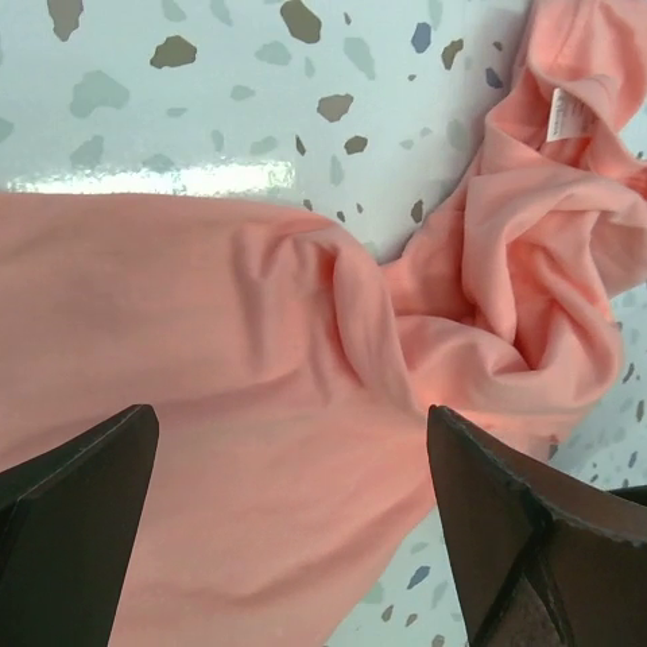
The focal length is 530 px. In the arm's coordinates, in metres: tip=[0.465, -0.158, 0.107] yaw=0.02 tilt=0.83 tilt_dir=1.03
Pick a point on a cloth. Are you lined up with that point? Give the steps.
Cloth: at (290, 360)
Where the gripper would land if lowered vertically: (186, 352)
Error right in the image ~ 0.052 m
Error up in the image ~ -0.010 m
Image right, in the arm's axes = (cos(yaw), sin(yaw)) = (cos(0.02), sin(0.02)) = (1.000, 0.020)
Image up, in the arm's axes = (-sin(yaw), cos(yaw)) = (-0.020, 1.000)
Move = error right * image right + error up * image up = 0.052 * (1.000, 0.020) + (-0.010) * (-0.020, 1.000) = (0.052, -0.009) m
Goal = tip + move = (0.465, -0.158) + (0.052, -0.009) = (0.517, -0.167) m
Length of the move = sqrt(0.052**2 + (-0.009)**2) = 0.053 m
Lined up (within 0.02 m)? 0.053 >= 0.02, so no
